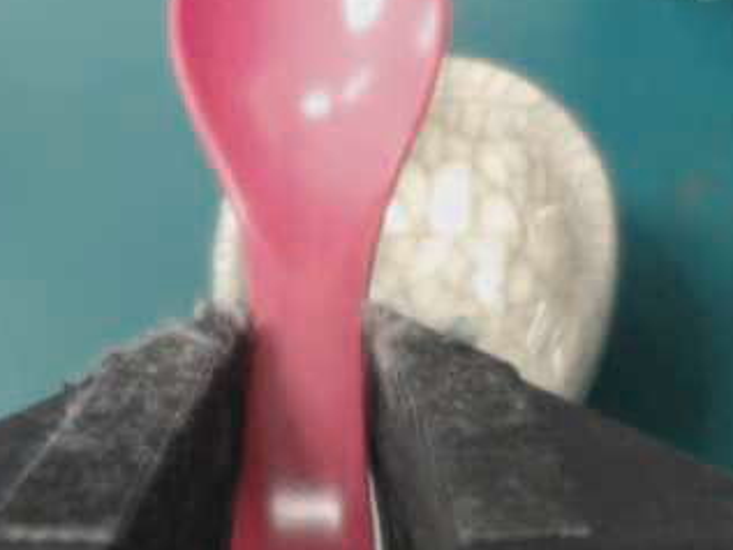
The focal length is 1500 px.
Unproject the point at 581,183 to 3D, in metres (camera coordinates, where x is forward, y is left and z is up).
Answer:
(0.239, -0.034, 0.014)

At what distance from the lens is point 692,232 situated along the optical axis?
0.869ft

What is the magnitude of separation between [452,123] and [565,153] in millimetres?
21

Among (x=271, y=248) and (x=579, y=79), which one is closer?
(x=271, y=248)

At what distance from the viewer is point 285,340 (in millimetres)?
157

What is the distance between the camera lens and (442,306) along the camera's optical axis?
238mm

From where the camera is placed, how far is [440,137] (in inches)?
9.94

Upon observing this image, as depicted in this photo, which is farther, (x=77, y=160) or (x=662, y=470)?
(x=77, y=160)

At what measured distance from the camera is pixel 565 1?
0.989 ft

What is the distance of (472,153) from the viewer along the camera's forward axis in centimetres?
25.0

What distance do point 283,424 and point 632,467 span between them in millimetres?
57

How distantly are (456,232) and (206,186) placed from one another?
60 millimetres

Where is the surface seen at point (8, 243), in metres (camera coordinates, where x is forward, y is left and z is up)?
(0.281, 0.067, 0.006)

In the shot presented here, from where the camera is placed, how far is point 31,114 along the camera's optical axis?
0.300m

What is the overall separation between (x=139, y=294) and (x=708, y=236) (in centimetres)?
10.1

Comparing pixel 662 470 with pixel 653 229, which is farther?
pixel 653 229

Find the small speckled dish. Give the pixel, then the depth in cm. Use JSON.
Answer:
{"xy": [505, 246], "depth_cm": 24.1}

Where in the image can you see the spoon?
[301, 72]

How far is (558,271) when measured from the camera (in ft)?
0.778
